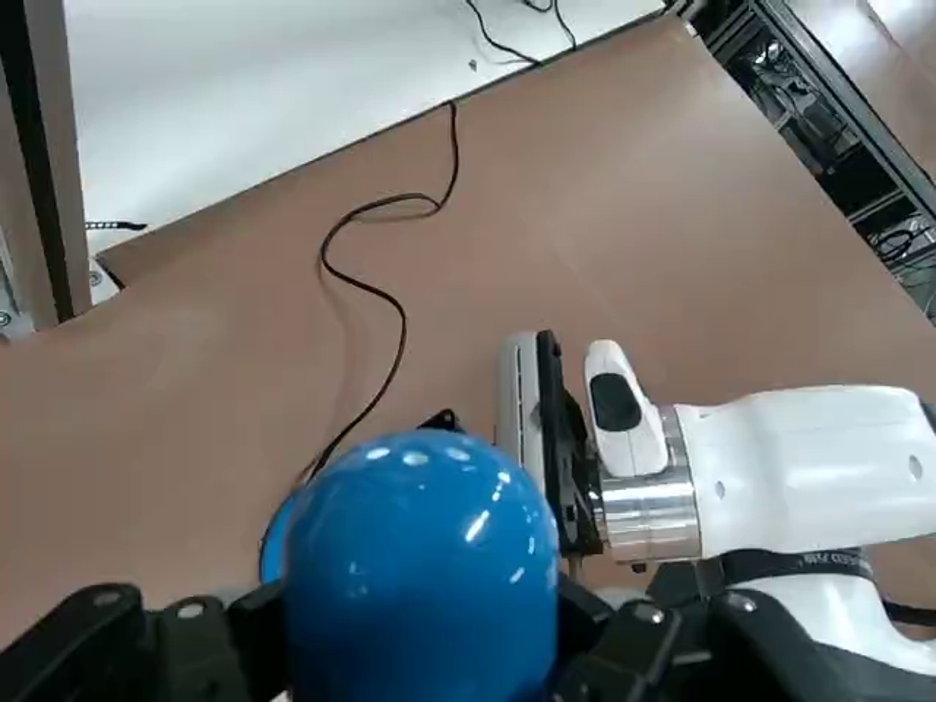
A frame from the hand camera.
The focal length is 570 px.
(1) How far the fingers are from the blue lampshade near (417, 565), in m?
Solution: About 0.053 metres
